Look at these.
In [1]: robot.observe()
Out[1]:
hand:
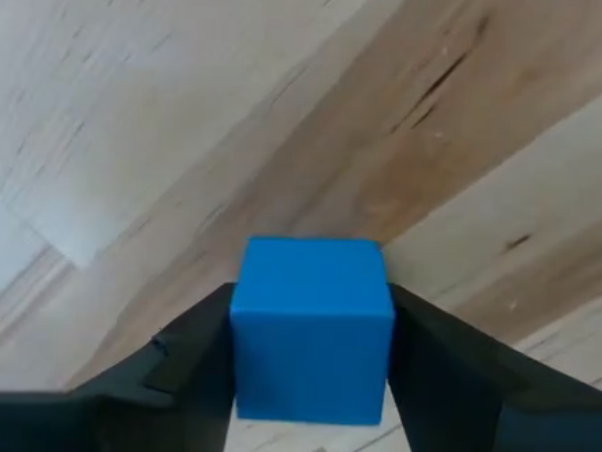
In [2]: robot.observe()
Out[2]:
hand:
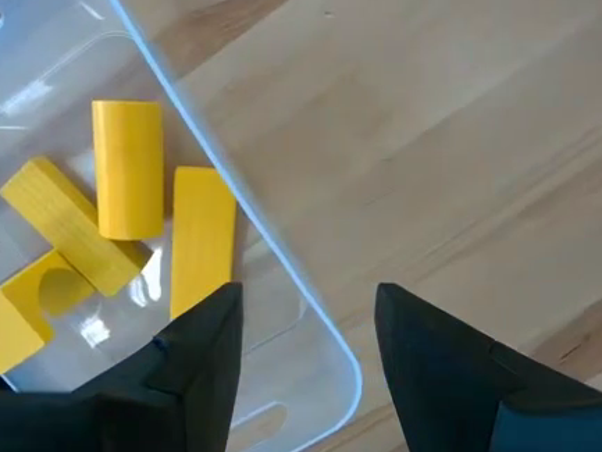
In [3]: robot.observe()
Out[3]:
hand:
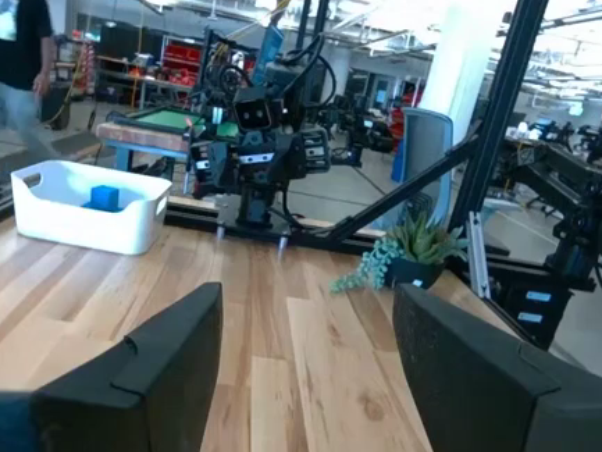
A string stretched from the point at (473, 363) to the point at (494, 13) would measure 3.857 m.
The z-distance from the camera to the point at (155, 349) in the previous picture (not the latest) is 0.070 m.
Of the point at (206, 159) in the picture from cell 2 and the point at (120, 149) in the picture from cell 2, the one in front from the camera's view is the point at (120, 149) in the picture from cell 2.
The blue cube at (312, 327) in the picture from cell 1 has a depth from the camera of 0.085 m.
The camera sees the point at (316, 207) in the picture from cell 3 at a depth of 3.113 m.
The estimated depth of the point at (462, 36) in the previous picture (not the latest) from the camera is 0.220 m.
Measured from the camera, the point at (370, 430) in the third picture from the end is 0.136 m away.
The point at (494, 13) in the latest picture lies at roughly 3.326 m from the camera.
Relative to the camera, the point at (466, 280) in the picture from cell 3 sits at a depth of 0.791 m.
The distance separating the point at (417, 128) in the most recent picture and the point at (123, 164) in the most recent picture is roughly 1.400 m.
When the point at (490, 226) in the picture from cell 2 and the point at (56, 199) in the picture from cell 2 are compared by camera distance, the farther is the point at (490, 226) in the picture from cell 2.
